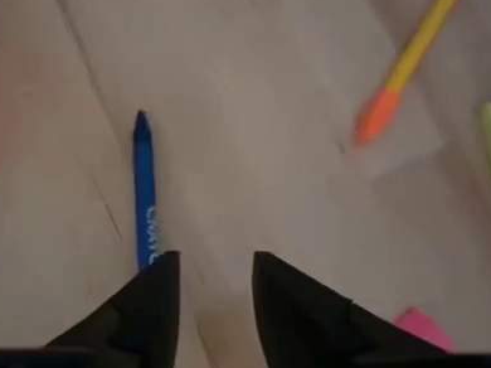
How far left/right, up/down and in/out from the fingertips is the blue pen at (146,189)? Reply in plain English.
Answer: To bring the fingertips to the blue pen at (146,189), the gripper must move 2.6 centimetres left, 0.7 centimetres up and 5.2 centimetres forward.
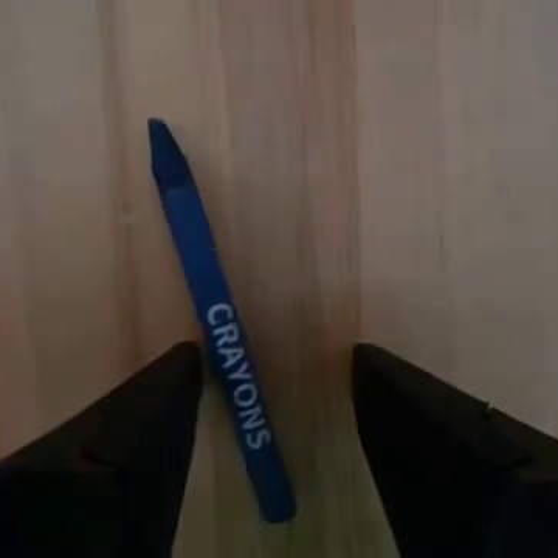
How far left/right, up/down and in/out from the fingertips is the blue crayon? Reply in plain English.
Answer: To bring the fingertips to the blue crayon, the gripper must move 1.5 centimetres left, 1.6 centimetres up and 0.7 centimetres back.
